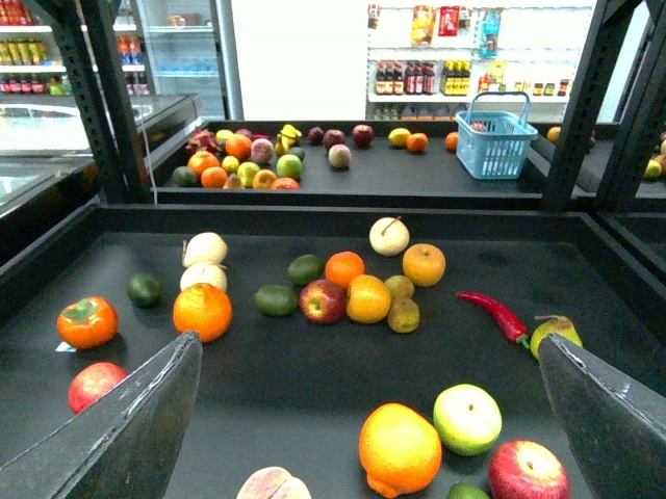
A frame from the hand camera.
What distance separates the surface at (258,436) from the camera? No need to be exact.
0.55 m.

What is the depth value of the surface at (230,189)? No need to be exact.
1.11 m.

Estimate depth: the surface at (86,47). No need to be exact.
0.85 m.

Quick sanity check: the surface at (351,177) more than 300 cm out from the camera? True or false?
False.

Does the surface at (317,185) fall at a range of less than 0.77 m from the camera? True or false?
False.

